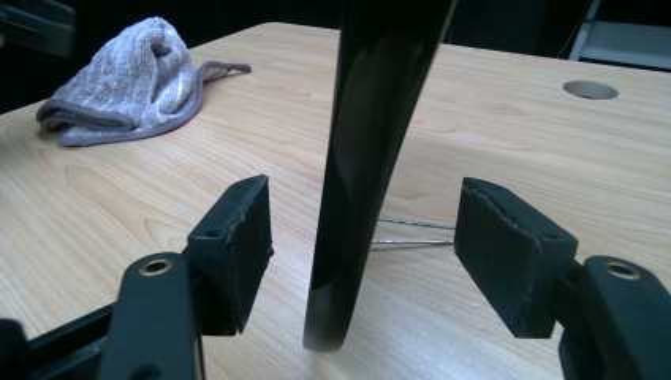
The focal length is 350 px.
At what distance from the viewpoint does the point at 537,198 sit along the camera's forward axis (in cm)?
23.3

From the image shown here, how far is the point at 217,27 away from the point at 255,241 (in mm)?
1379

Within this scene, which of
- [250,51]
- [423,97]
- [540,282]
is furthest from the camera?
[250,51]

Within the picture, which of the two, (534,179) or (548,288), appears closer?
(548,288)

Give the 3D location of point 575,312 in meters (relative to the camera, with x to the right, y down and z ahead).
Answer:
(0.046, 0.023, 0.065)

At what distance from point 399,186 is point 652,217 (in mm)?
157

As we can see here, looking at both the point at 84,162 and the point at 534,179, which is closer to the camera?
the point at 534,179

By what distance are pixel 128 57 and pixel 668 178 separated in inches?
18.40

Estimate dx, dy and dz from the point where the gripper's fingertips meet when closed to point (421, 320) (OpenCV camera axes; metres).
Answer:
(0.034, 0.058, 0.058)

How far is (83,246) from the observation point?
22.4 cm

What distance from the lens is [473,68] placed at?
1.372 ft

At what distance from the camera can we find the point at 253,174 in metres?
0.275

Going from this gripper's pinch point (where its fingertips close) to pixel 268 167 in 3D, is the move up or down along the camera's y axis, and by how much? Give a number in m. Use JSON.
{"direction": "up", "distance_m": 0.025}

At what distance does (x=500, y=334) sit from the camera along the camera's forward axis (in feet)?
0.529

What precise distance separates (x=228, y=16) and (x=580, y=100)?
1252mm

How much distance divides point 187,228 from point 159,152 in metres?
0.116

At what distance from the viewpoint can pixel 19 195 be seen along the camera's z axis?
0.274m

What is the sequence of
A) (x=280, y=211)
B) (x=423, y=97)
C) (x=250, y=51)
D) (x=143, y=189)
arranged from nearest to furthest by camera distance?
(x=280, y=211) < (x=143, y=189) < (x=423, y=97) < (x=250, y=51)

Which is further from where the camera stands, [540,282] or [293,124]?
[293,124]

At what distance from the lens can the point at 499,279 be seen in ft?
0.268

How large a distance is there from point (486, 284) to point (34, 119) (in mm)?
490

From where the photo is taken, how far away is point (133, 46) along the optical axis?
33.8 centimetres

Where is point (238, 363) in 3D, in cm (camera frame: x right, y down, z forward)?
(-4.5, 8.1, 15.9)

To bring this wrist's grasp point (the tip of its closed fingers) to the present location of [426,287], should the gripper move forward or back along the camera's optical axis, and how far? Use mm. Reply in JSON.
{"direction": "forward", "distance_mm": 72}

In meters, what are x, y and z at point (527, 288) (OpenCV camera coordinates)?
(0.041, 0.021, 0.072)

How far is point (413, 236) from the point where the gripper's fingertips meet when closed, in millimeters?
111

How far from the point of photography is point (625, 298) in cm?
5.7
